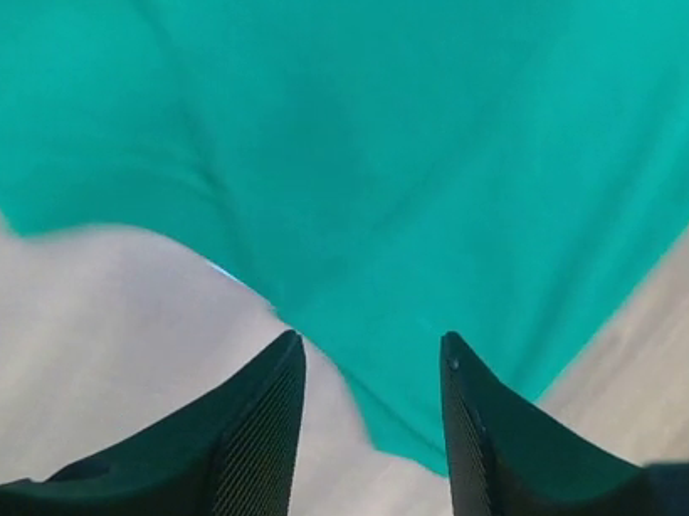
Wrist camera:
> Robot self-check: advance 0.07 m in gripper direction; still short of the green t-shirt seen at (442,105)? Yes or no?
Yes.
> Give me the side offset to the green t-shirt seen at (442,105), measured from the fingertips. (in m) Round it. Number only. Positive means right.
0.02
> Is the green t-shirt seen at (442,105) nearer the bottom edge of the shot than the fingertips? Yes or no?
No.
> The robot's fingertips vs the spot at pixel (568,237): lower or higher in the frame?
Lower.
